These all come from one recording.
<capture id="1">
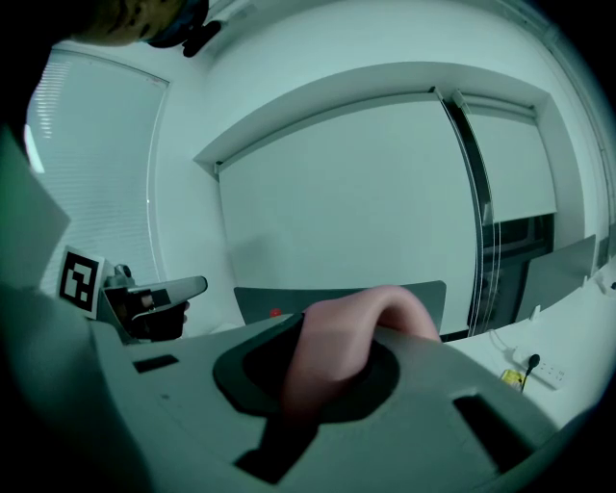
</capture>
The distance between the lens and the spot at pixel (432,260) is 0.469 meters.
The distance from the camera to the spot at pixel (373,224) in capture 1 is 0.540 meters.
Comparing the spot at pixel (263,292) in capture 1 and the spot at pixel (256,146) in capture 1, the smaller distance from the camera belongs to the spot at pixel (263,292) in capture 1.
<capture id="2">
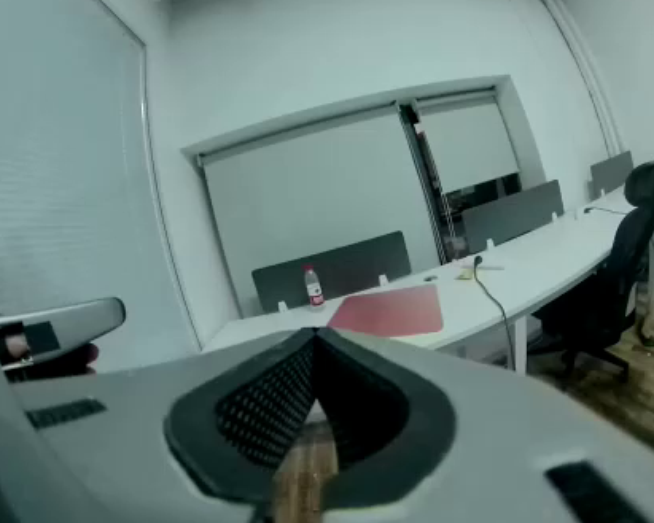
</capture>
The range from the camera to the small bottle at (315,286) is 1.116 meters.
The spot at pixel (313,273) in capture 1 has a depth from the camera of 0.657 meters.
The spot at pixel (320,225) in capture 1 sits 0.616 meters from the camera.
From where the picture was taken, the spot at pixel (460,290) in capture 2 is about 0.906 meters away.
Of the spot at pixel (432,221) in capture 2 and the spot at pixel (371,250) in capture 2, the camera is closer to the spot at pixel (371,250) in capture 2.
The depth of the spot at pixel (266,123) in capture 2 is 1.141 meters.
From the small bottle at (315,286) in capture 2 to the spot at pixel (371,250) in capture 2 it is 0.337 meters.
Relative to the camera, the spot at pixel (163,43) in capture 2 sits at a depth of 0.925 meters.
